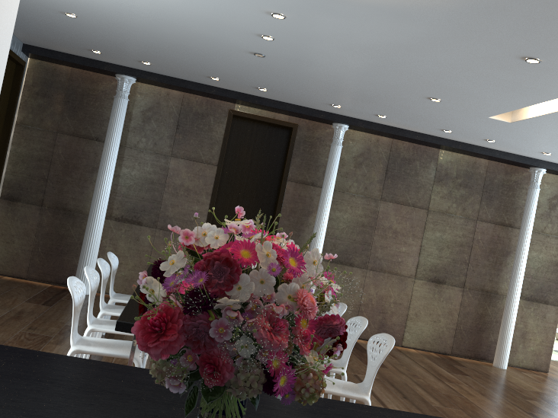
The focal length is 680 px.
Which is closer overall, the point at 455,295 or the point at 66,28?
the point at 66,28

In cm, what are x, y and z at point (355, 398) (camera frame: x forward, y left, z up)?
(439, -50, -123)

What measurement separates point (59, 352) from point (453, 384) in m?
4.39

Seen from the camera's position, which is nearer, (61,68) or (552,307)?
(61,68)

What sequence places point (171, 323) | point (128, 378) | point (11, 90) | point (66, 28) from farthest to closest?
point (11, 90), point (66, 28), point (128, 378), point (171, 323)

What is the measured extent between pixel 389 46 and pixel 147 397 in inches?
166

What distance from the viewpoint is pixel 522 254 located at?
959cm

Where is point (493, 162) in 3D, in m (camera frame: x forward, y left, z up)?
(9.83, -3.13, 0.68)

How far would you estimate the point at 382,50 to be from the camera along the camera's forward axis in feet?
18.3

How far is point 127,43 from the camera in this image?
288 inches

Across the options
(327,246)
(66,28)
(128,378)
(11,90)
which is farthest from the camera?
(327,246)

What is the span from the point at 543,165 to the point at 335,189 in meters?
2.95

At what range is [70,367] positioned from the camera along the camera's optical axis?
193 centimetres

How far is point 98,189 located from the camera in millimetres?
8792

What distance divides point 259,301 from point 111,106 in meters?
8.02

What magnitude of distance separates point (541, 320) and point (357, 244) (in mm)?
3020

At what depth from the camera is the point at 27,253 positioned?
8.99 meters

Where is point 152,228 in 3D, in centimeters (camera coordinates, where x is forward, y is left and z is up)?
(920, 171, -27)

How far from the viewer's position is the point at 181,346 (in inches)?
60.6

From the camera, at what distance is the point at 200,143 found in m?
9.27

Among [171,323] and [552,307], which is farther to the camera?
[552,307]

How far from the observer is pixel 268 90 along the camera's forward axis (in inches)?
329

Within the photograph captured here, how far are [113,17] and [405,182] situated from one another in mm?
4970
